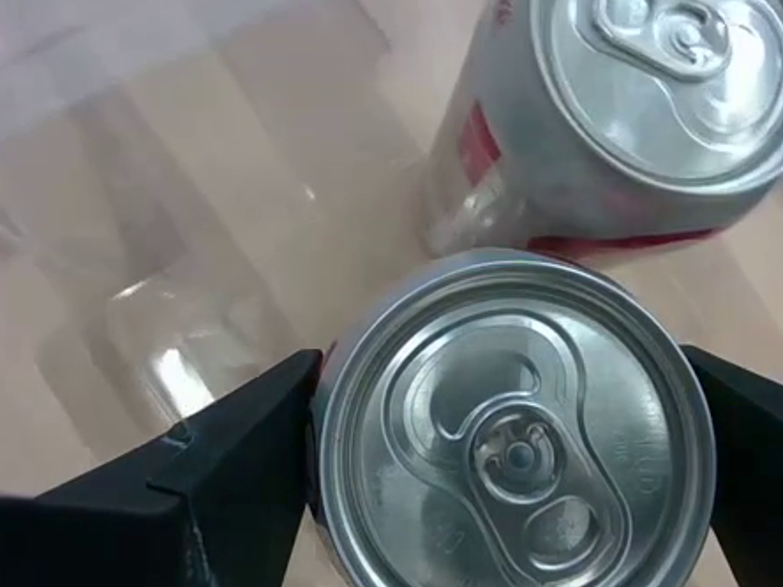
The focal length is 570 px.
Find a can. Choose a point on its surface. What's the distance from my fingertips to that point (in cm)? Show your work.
Where the fingertips would meet: pixel (506, 381), depth ≈ 10.9 cm
Can: pixel (514, 445), depth ≈ 7.8 cm
Forward = object depth − fingertip depth = 7.8 − 10.9 = -3.1 cm
Right of the fingertips ≈ -0.2 cm
Down from the fingertips ≈ 0.3 cm
Total distance = √(forward² + right² + down²) = √((-3.1)² + (-0.2)² + 0.3²) = 3.1 cm
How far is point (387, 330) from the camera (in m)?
0.078
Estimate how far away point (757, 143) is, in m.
0.091
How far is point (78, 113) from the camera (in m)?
0.197
